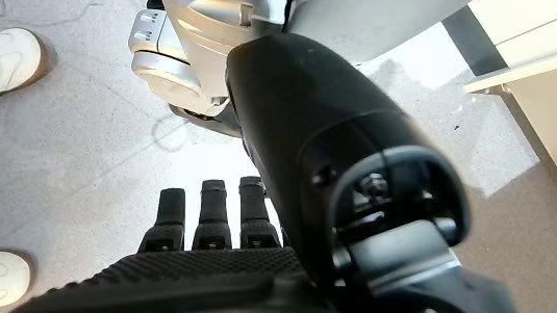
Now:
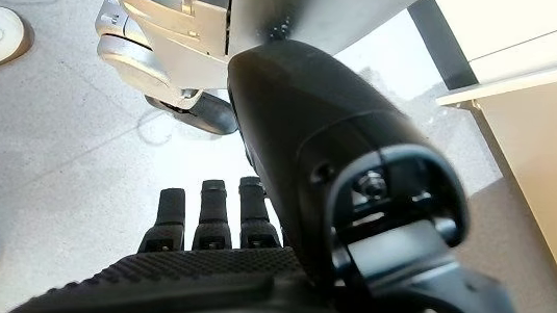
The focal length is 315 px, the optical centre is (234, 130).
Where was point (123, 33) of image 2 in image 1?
[157, 49]
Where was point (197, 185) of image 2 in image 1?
hidden
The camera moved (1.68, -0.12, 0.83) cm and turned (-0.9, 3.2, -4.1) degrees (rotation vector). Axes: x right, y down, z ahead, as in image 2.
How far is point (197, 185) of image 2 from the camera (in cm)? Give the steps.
Same point in image 1: hidden, so can't triangulate
Depth by eye ≈ 74.1 cm
